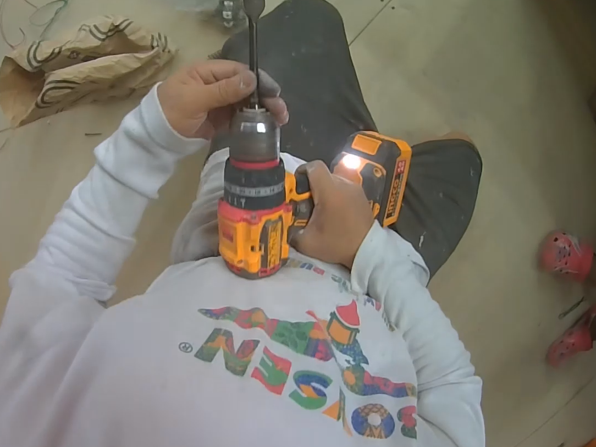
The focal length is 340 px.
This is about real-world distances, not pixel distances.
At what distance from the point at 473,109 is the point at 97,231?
0.687m

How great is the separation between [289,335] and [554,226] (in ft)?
2.545

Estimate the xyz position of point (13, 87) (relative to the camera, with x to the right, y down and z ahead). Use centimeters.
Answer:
(-50.0, -26.9, 41.6)

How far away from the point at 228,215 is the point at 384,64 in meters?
0.514

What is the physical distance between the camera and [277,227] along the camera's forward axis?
0.969 ft

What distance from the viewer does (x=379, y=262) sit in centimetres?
33.8

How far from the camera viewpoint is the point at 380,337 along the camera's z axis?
320 mm

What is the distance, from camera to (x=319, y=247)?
0.344 meters

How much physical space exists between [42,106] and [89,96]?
123 millimetres

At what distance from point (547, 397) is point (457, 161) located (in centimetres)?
109.5

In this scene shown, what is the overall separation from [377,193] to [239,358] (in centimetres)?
26.3

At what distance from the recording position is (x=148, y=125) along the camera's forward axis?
241mm

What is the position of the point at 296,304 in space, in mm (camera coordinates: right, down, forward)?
(-1, 70, 289)

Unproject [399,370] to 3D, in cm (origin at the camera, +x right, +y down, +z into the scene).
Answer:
(10.5, 14.2, 30.5)

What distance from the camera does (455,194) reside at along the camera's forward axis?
510 millimetres

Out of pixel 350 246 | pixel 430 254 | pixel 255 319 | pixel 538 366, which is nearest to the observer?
pixel 255 319

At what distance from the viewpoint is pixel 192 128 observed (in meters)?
0.253

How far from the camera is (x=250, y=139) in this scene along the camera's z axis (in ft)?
0.859

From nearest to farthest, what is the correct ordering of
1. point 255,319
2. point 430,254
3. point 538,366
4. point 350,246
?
1. point 255,319
2. point 350,246
3. point 430,254
4. point 538,366

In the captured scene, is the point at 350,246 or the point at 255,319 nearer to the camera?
the point at 255,319

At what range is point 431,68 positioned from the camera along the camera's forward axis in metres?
0.599

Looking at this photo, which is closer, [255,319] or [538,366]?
[255,319]

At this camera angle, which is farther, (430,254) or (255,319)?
(430,254)
